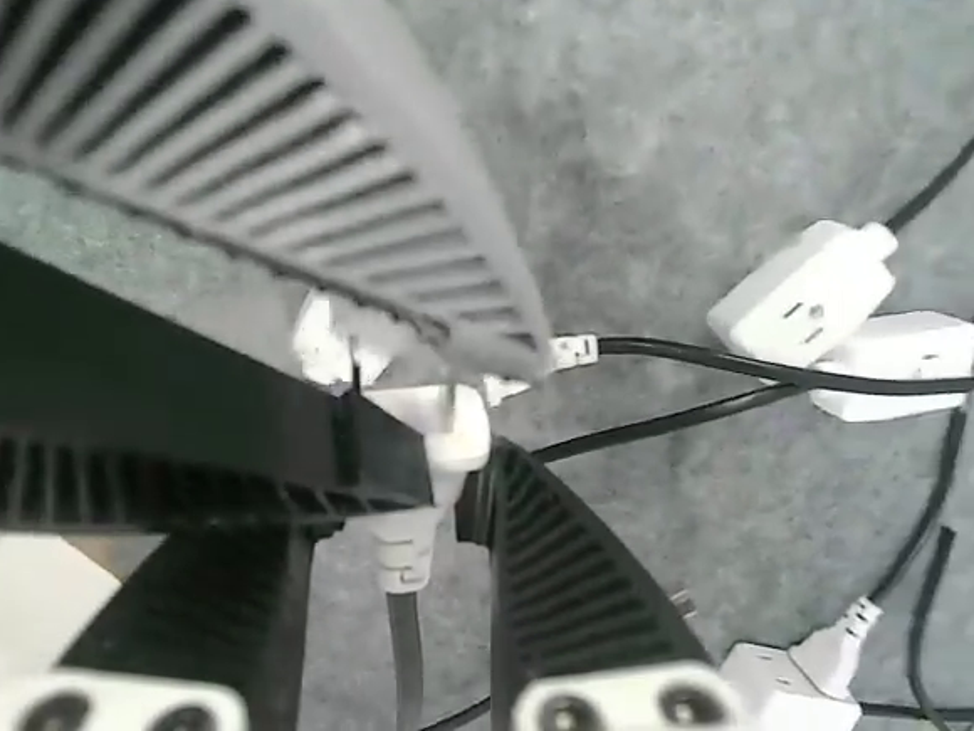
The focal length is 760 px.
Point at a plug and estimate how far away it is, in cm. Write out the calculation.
Pixel: (811, 294)
Edge pixels: (743, 351), (888, 232)
Apparent size = √((888 − 743)² + (351 − 232)²) = 188 px
True size ≈ 5.8 cm
Distance from the camera = focal length × true size / apparent size = 760 × 5.8 / 188 = 23.4 cm
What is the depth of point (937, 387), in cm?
24.5
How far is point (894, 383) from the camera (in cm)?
24.0
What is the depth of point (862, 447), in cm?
28.2
